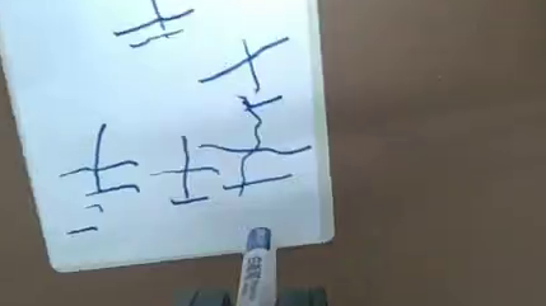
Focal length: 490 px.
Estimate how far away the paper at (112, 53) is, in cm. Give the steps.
Actual span: about 22.3 cm
Endpoints: (2, 62), (318, 37)
Span in pixels = sqrt((318 - 2)^2 + (62 - 37)^2) = 317 px
Depth = focal length * actual span / span in pixels = 490 * 22.3 / 317 = 34.5 cm
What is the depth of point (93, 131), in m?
0.358
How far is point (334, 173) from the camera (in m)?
0.380
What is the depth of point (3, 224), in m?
0.373
